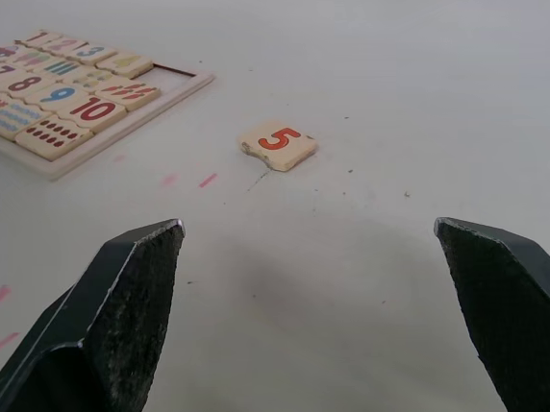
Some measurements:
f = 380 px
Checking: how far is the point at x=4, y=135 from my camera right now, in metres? 0.209 m
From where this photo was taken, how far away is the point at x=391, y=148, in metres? 0.190 m
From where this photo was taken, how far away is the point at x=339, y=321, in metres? 0.120 m
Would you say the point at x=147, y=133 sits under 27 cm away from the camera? yes
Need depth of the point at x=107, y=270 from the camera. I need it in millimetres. 67 mm
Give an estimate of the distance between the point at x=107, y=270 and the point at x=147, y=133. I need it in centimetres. 16.0 cm
